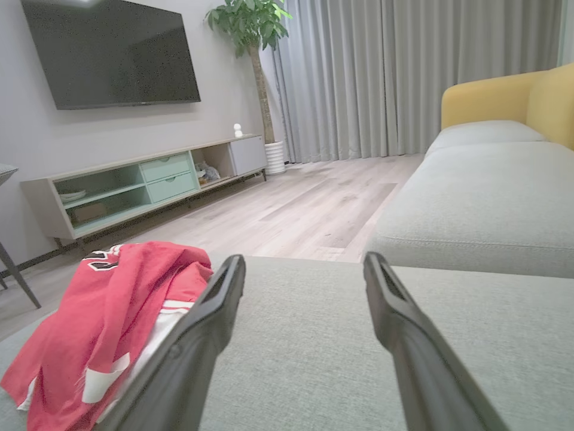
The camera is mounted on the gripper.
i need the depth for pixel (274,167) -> Roughly 3.460 m.
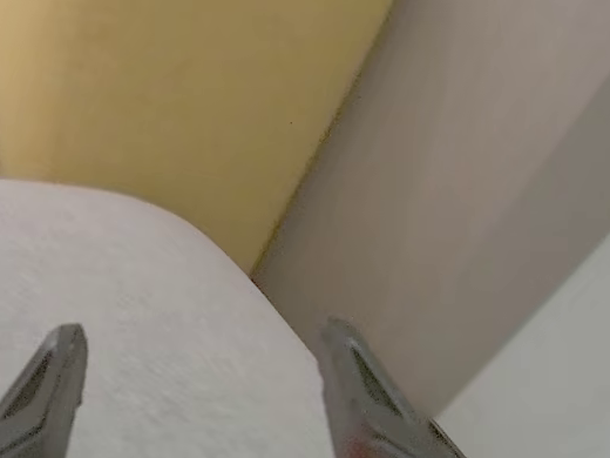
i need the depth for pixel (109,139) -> Roughly 0.472 m.
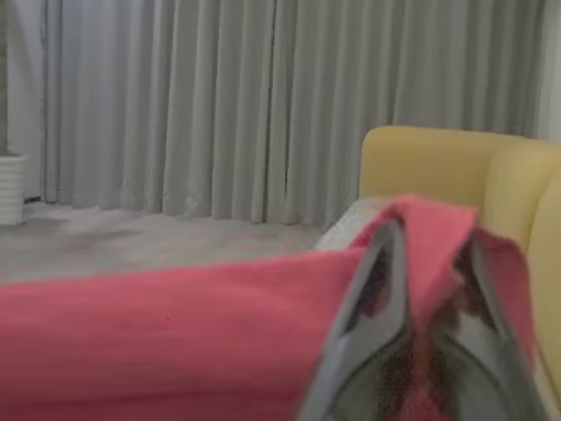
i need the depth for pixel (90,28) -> Roughly 3.897 m.
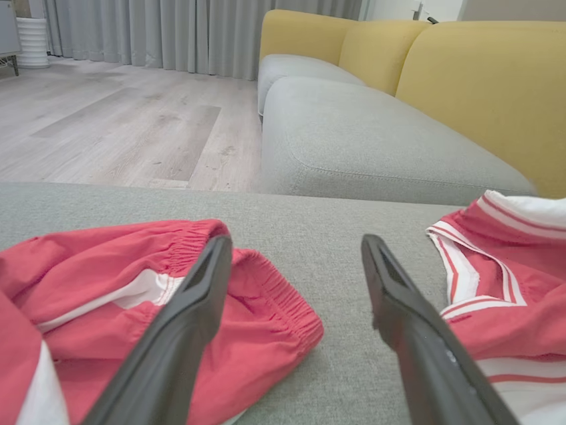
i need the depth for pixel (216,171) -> Roughly 1.298 m.
